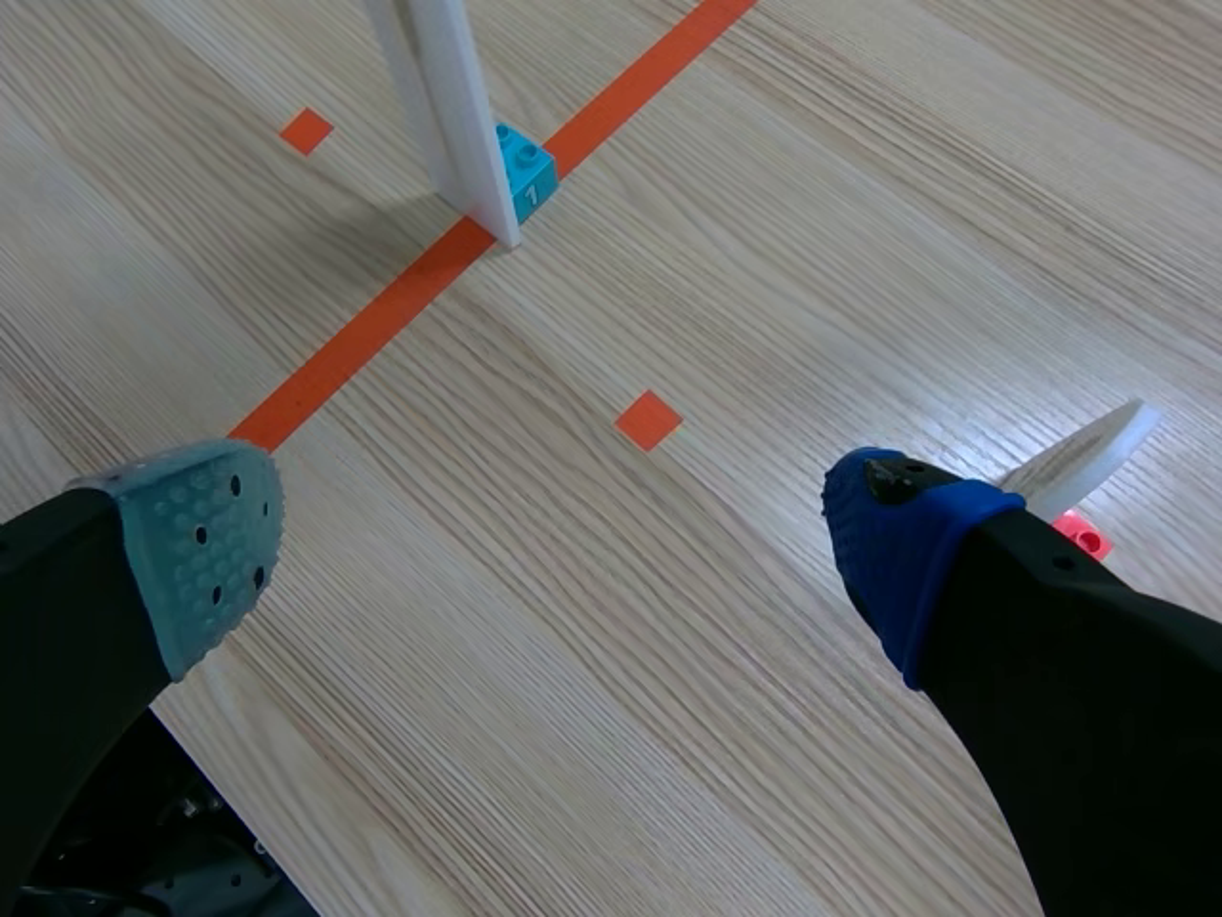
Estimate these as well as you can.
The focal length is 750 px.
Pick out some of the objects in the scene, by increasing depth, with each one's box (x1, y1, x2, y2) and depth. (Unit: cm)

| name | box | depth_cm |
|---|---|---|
| white upright board | [365, 0, 521, 246] | 24.1 |
| red toy block | [1052, 510, 1113, 562] | 26.1 |
| red toy block | [617, 390, 682, 451] | 30.0 |
| teal toy block | [496, 124, 559, 224] | 31.7 |
| red toy block | [281, 109, 332, 157] | 35.0 |

